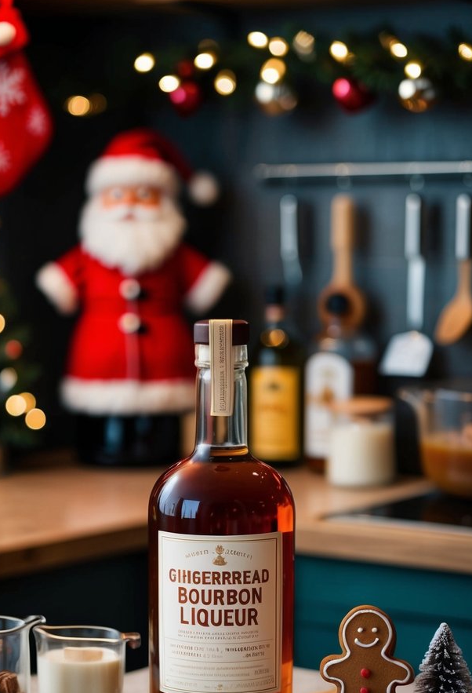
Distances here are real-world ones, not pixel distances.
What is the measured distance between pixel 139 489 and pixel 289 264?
1.92 ft

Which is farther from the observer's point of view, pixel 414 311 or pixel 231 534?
pixel 414 311

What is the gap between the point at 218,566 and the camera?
98 cm

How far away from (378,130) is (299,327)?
0.40 metres

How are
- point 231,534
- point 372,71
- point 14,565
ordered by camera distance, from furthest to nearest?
point 372,71, point 14,565, point 231,534

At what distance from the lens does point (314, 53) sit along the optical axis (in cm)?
238

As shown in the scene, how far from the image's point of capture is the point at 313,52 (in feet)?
7.81

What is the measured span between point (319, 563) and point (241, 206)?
2.90ft

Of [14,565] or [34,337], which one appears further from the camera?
[34,337]

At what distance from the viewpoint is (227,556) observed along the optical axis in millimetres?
983

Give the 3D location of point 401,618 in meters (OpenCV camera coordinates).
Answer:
(0.24, 0.39, 1.94)

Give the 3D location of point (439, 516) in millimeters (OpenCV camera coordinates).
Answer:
(305, 255, 2021)

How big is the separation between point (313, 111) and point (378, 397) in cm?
55

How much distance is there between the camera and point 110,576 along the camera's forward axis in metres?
2.00

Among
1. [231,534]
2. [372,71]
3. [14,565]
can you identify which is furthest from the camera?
[372,71]

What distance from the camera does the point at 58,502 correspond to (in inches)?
83.7

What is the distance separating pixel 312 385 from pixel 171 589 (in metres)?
1.43

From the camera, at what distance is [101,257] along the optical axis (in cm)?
242

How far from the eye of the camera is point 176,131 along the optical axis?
2709 millimetres

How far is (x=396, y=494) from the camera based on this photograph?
225 centimetres

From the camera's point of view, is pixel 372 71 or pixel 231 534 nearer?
pixel 231 534

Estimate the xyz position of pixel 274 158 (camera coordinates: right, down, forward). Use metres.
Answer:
(0.07, -0.36, 2.59)

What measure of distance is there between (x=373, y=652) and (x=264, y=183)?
5.52 ft
